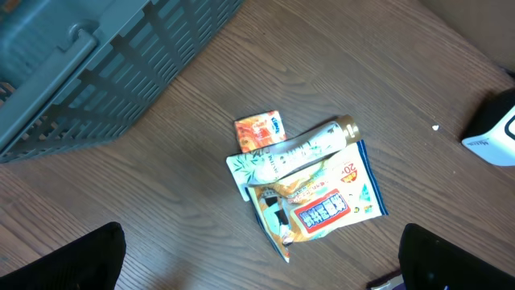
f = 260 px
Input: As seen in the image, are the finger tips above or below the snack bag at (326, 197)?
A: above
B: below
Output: B
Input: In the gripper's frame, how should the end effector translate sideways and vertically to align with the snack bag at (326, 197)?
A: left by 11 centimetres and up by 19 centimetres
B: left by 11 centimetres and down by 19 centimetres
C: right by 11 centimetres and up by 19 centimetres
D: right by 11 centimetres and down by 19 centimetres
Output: D
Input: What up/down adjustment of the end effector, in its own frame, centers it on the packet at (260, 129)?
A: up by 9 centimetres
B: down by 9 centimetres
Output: B
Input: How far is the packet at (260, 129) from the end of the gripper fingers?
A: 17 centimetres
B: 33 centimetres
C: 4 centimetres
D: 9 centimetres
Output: B
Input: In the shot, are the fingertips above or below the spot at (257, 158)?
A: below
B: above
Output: A
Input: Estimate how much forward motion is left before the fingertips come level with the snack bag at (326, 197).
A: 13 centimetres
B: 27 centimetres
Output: B
